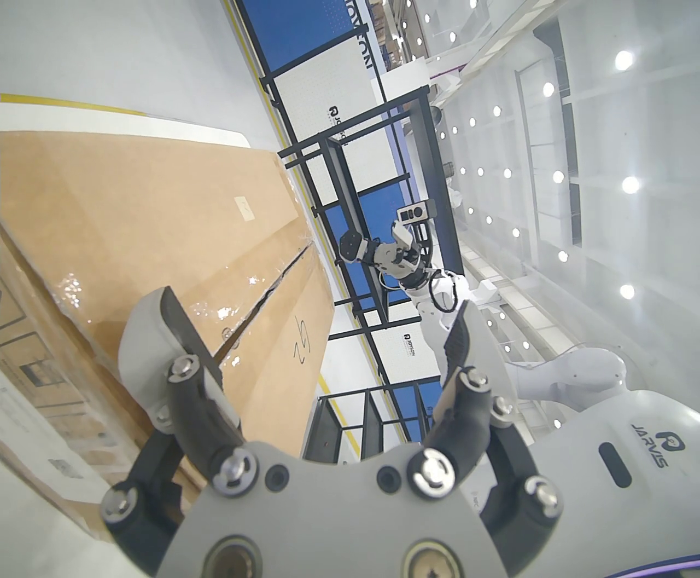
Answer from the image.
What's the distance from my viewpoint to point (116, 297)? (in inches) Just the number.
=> 3.8
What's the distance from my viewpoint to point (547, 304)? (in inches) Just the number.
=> 173.9
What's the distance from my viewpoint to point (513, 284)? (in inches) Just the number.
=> 197.8
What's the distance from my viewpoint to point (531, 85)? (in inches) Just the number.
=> 144.2
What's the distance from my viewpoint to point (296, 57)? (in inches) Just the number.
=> 98.4
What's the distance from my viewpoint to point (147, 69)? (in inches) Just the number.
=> 47.1
